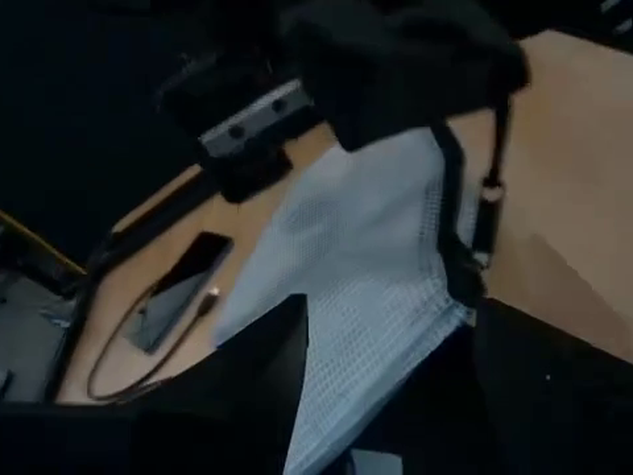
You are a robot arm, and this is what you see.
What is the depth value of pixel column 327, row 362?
30.1 centimetres.
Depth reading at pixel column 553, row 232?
28.4 centimetres.
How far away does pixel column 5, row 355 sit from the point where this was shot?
339.4 centimetres.
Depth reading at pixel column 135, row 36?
118.0 centimetres.
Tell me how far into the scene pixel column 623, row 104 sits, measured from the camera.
31.8 centimetres.
